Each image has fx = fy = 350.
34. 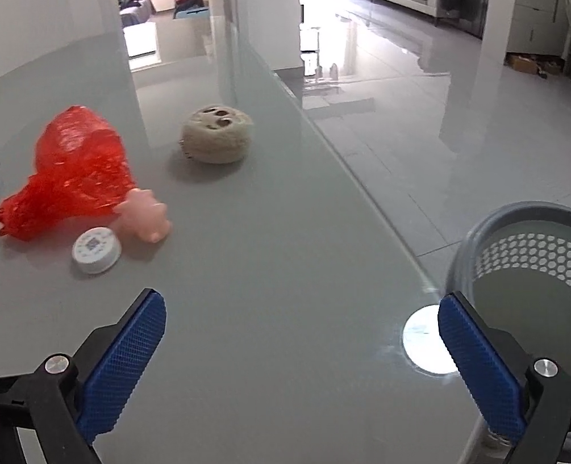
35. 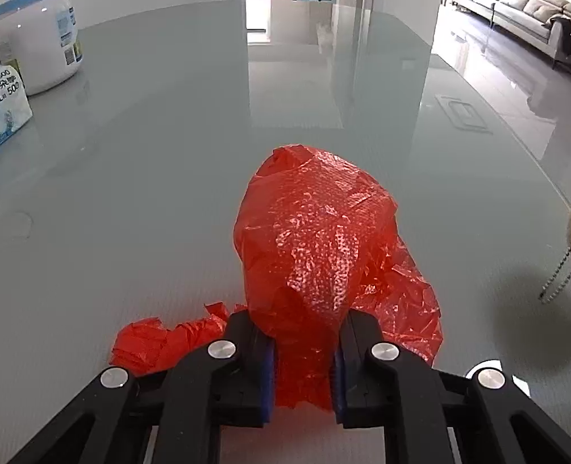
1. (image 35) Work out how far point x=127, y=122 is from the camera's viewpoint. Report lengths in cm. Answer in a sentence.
It's about 32.6cm away.
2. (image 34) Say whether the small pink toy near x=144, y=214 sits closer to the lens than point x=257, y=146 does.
Yes.
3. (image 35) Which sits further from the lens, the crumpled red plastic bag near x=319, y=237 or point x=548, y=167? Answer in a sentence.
That's point x=548, y=167.
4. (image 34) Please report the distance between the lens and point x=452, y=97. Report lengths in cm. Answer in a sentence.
Point x=452, y=97 sits about 208.8cm away.
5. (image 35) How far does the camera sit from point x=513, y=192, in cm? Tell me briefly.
25.4cm or so.
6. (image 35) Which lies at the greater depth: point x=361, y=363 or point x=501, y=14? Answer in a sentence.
Point x=501, y=14 lies farther out.
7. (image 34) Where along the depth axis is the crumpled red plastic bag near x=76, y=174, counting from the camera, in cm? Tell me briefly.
Around 24.2cm.
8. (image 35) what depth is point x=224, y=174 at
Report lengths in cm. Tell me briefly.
Close to 26.5cm.
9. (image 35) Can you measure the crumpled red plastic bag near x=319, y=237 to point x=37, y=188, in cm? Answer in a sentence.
The distance is about 28.6cm.
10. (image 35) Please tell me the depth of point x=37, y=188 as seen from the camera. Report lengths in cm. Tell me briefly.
Estimated at 25.4cm.
